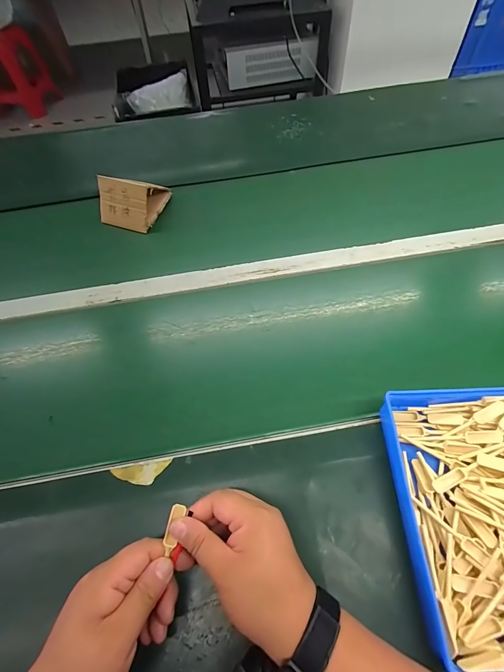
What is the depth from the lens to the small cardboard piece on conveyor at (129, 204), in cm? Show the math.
Opposite edges: (96, 179), (171, 195)
Actual size parallel to the image plane ≈ 14.4 cm
Size in pixels = √((171 - 96)² + (195 - 179)²) = 77 px
Focal length ≈ 330 px
Distance from the camera = focal length · actual size / size in pixels = 330 · 14.4 / 77 = 61.7 cm
